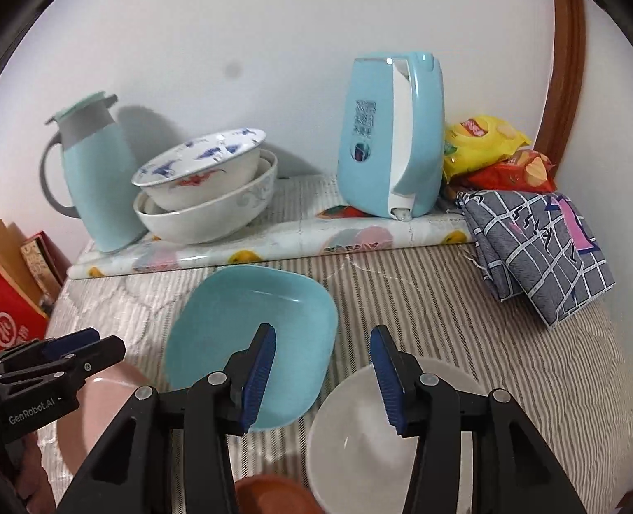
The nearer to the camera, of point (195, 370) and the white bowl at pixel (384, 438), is the white bowl at pixel (384, 438).
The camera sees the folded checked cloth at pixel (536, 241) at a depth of 0.23m.
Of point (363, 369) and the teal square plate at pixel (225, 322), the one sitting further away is the teal square plate at pixel (225, 322).
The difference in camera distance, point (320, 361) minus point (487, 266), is -0.06m.
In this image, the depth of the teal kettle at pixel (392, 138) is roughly 0.24m.
